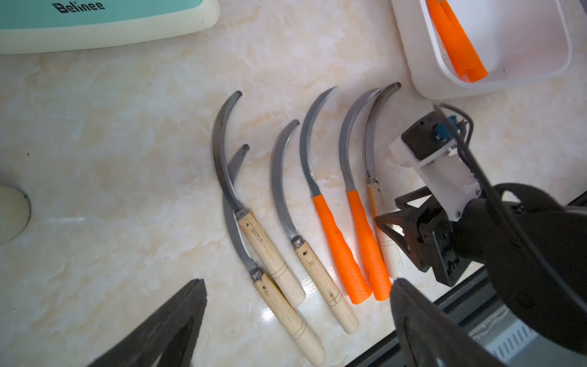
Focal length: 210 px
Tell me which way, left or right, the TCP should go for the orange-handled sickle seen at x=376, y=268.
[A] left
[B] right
B
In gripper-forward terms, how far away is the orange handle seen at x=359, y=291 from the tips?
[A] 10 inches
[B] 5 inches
B
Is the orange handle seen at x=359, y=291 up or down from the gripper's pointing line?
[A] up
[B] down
B
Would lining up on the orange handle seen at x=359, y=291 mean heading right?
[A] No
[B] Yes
B
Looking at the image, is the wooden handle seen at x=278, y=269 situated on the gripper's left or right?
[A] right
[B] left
B
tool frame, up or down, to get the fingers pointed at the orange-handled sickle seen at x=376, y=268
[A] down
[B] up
A
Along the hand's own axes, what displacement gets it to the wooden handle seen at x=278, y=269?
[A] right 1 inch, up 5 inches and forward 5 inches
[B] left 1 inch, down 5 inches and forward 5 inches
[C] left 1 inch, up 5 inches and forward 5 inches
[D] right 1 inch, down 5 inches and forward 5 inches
B
